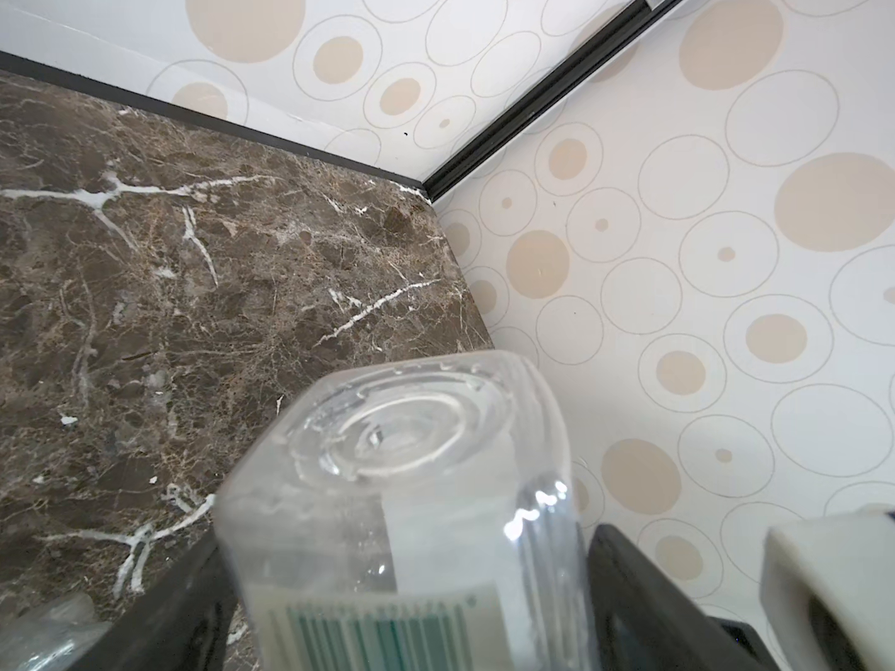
Q1. Tell me the sideways distance I'd have to cover to line up with the barcode label. Measure in millimetres.
A1. My estimate is 6 mm to the left.

Q2. How much distance separates the camera from the barcode label? Measure in millimetres.
A2. Its depth is about 76 mm.

